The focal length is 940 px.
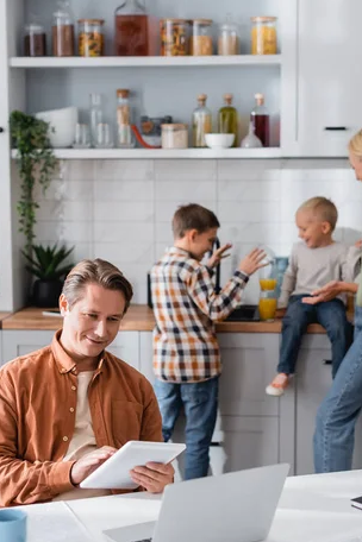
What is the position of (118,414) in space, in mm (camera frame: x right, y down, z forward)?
(-152, 348, 2287)

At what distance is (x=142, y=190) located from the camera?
4474 mm

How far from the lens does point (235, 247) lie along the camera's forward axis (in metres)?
4.44

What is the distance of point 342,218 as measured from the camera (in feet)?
14.3

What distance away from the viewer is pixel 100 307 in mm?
2226

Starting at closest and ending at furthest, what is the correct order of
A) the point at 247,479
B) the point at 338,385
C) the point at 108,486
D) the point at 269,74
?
the point at 247,479 → the point at 108,486 → the point at 338,385 → the point at 269,74

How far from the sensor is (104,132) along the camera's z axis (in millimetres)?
4349

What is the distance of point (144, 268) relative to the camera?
14.8 ft

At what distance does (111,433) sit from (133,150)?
82.7 inches

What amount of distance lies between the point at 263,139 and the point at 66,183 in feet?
3.16

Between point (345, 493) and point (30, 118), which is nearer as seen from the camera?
point (345, 493)

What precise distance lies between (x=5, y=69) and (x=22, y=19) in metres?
0.36

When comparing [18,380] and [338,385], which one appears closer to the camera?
[18,380]

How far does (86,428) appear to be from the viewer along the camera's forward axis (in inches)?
89.6

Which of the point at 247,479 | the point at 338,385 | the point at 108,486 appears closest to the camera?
the point at 247,479

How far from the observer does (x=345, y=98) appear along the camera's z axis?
13.2 feet

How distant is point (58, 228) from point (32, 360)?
2.32 meters

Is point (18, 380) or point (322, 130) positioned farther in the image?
point (322, 130)

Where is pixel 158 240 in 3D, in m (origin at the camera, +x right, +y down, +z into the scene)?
(-0.10, -0.14, 4.49)

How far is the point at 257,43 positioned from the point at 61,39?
881mm

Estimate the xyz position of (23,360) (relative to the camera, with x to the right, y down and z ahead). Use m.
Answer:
(-0.38, 0.21, 2.25)

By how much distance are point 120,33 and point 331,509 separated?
283 centimetres

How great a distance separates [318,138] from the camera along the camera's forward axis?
4.04 m
